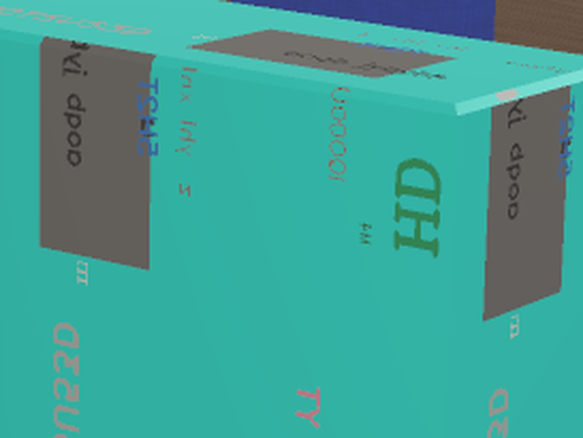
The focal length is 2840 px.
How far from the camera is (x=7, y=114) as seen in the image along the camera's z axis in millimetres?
268

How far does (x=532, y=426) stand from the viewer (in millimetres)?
257

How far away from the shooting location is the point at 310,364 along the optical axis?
25.2 centimetres

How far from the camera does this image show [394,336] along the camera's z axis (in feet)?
0.807

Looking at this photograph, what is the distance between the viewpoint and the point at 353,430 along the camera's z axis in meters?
0.250

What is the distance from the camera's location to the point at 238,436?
10.17 inches
